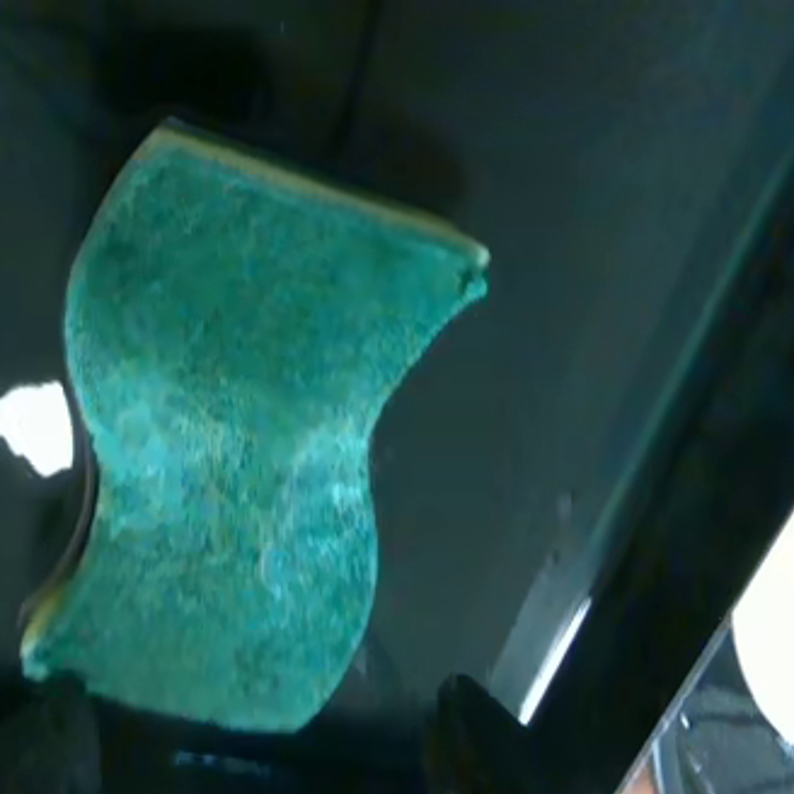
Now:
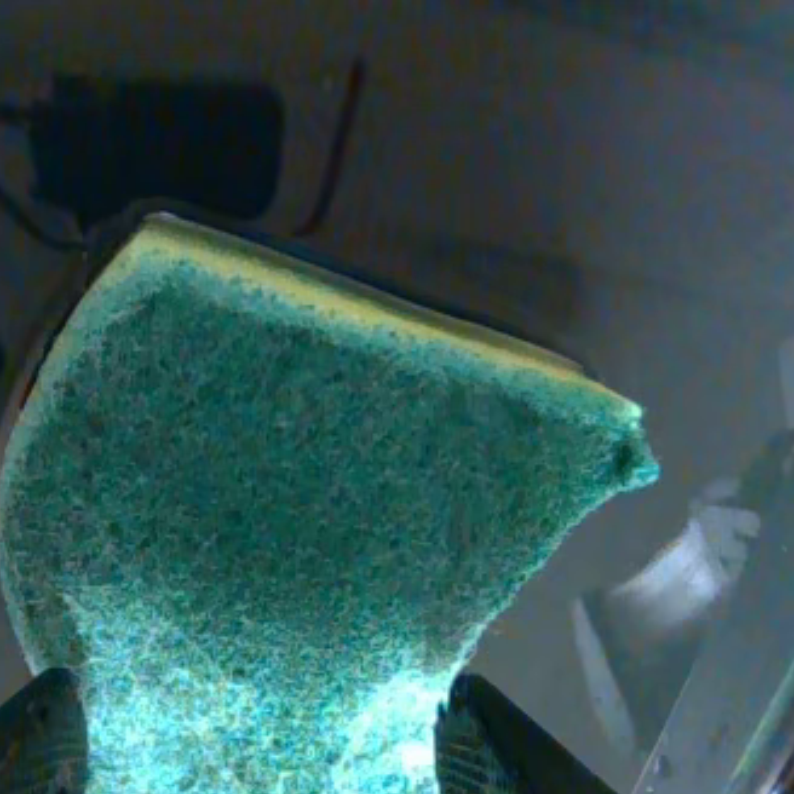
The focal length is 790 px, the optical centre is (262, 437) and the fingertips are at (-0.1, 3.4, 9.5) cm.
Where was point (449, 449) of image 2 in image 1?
[349, 271]
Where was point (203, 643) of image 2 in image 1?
[196, 397]
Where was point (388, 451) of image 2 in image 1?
[309, 271]
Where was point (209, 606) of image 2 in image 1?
[200, 371]
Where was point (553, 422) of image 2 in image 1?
[418, 255]
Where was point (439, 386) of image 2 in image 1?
[341, 230]
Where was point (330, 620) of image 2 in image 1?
[276, 382]
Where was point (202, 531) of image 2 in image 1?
[194, 321]
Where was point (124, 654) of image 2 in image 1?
[146, 409]
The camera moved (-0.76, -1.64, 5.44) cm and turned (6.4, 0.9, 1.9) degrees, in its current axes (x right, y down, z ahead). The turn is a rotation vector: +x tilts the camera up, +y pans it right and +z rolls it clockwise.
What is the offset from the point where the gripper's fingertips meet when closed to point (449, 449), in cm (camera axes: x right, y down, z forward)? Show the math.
In image 1: (349, 271)
Lens distortion: small
Corrected for the turn = (349, 271) rotated by (-6.4, -0.9, -1.9) degrees = (331, 359)
Shift in x = 331 - 449 = -118 px
Pixels from centre = 331 - 262 = 69 px
Depth = (focal length * move right - pixels from centre * move ahead) / shift = (790 * (-0.76) - 69 * 5.44) / (-118) = (-600.4 - 375.36) / (-118) = -975.76 / (-118) = 8.3 cm
Right of the camera = (x - centre x) * depth / focal length = (449 - 262) * 8.3 / 790 = 2.0 cm
Down from the camera = (y - centre y) * depth / focal length = (449 - 437) * 8.3 / 790 = 0.1 cm
Offset = (right, down, depth) - fingertips = (2.0, 0.1, 8.3) - (-0.1, 3.4, 9.5) = (2.1, -3.3, -1.2) cm
Would closing now pinch that exact spot? no
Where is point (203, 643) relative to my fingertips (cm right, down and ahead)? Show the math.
In image 1: (196, 397)
Lens distortion: small
Corrected for the turn = (196, 397) rotated by (-6.4, -0.9, -1.9) degrees = (184, 488)
Shift in y = 488 - 643 = -155 px
Pixels from centre = 488 - 437 = 51 px
Depth = (focal length * move down - pixels from centre * move ahead) / shift = (790 * (-1.64) - 51 * 5.44) / (-155) = (-1295.6 - 277.44) / (-155) = -1573.04 / (-155) = 10.1 cm
Right of the camera = (x - centre x) * depth / focal length = (203 - 262) * 10.1 / 790 = -0.8 cm
Down from the camera = (y - centre y) * depth / focal length = (643 - 437) * 10.1 / 790 = 2.6 cm
Offset = (right, down, depth) - fingertips = (-0.8, 2.6, 10.1) - (-0.1, 3.4, 9.5) = (-0.7, -0.8, 0.6) cm
Would closing now pinch that exact spot? maybe
